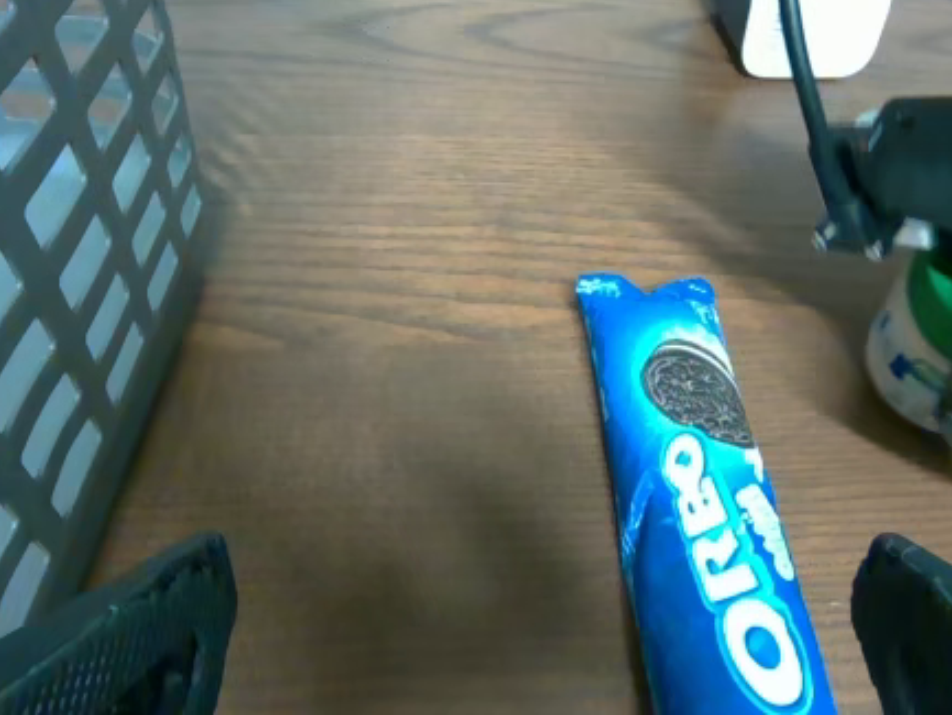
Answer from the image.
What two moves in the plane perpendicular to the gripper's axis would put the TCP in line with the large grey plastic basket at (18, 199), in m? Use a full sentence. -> Aligning the claw with the large grey plastic basket at (18, 199) in the end effector's frame takes 0.111 metres left and 0.029 metres up.
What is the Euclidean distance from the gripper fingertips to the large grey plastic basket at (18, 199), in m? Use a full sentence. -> The separation between the fingertips and the large grey plastic basket at (18, 199) measures 0.137 metres.
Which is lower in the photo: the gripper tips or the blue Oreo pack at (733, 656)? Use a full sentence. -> In the photo, the blue Oreo pack at (733, 656) appears lower than the gripper tips.
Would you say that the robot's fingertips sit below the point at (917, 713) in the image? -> No.
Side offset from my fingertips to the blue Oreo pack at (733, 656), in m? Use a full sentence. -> In the left-right direction, the blue Oreo pack at (733, 656) is displaced from the claw by 0.056 metres right.
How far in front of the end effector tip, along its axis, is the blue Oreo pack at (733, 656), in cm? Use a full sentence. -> The approach-axis offset between the TCP and the blue Oreo pack at (733, 656) is 6.9 centimetres.
